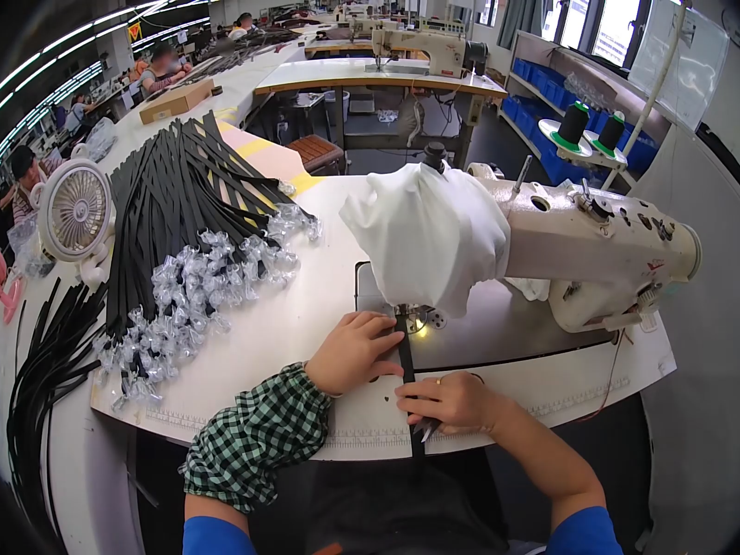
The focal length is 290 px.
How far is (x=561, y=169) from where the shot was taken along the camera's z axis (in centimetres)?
157.5

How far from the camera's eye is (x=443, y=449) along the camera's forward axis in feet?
0.998

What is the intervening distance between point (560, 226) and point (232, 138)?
2.874 feet

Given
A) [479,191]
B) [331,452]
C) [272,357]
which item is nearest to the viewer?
[479,191]

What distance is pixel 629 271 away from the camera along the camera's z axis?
25.4 cm

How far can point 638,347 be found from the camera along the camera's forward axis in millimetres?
367

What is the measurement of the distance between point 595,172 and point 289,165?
6.672 ft

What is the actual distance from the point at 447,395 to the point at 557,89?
237.0 centimetres

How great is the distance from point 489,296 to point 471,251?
27.4cm

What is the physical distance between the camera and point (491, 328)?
39.9cm

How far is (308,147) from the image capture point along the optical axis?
1.136 meters

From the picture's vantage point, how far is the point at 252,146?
0.683 meters

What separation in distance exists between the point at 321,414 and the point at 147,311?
1.139 feet

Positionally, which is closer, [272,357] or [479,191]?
[479,191]

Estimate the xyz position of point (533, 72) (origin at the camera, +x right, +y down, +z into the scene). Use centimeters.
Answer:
(147.8, -191.6, 179.5)

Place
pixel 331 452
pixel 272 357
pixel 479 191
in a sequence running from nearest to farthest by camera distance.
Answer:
pixel 479 191 < pixel 331 452 < pixel 272 357

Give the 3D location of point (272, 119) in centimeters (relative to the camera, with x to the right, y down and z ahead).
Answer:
(-79.0, -123.8, 190.8)

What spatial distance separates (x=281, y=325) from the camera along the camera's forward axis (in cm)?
39.1

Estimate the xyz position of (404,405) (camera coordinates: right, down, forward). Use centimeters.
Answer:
(3.9, 15.3, 31.3)

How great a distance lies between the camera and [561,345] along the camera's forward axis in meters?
0.390

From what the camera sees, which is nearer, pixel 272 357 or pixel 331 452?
pixel 331 452

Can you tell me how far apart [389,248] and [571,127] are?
47.3 centimetres
